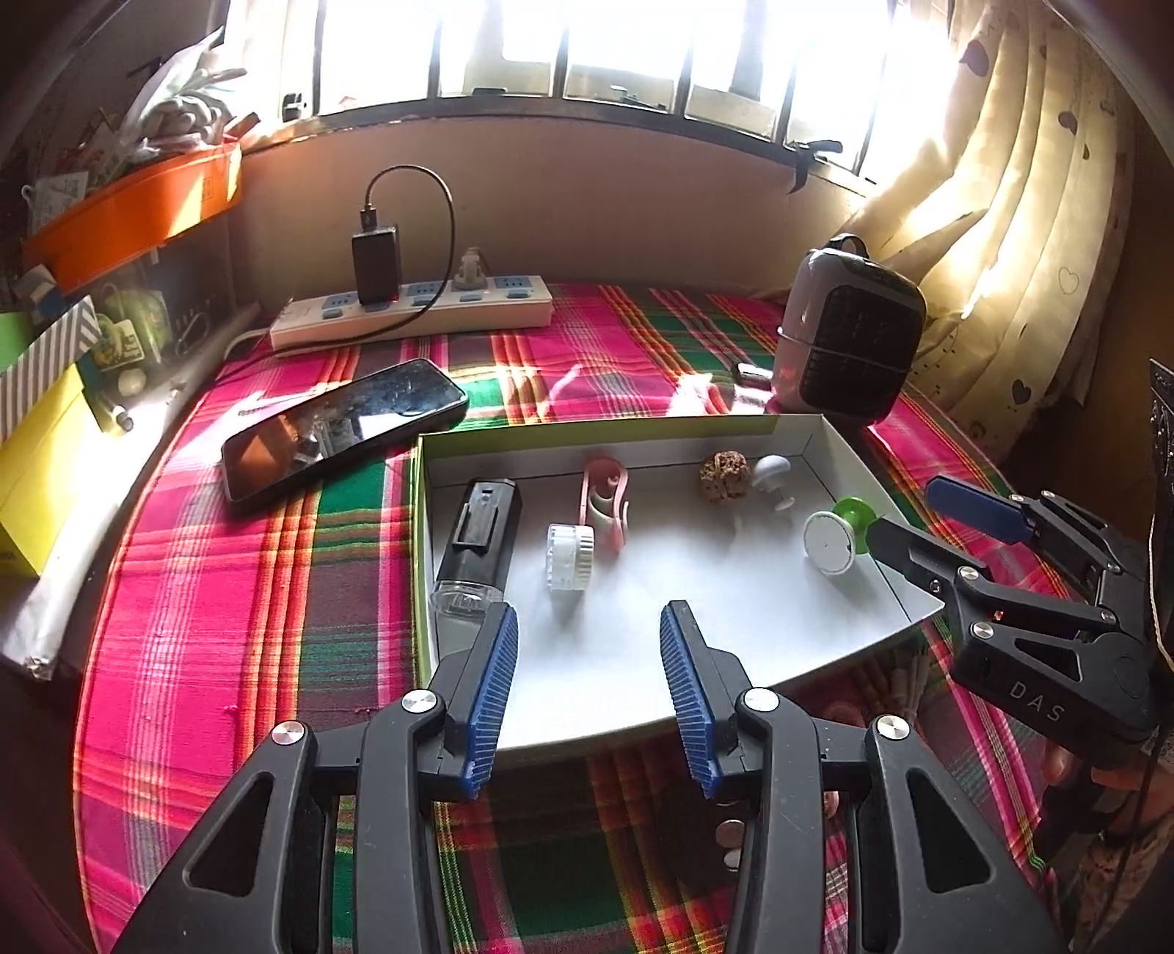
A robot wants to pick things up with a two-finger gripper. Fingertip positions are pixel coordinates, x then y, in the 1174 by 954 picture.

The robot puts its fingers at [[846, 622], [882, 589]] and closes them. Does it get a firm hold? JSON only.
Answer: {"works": false, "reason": "misses"}

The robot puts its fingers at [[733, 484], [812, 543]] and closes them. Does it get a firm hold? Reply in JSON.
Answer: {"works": false, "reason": "finger_hits_object"}

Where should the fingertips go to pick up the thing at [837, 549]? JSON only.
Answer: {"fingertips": [[781, 525], [857, 590]]}

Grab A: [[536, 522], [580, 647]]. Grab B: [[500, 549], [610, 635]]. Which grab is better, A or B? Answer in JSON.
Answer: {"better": "A", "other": "blocked"}

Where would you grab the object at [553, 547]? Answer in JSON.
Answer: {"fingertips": [[521, 572], [610, 578]]}

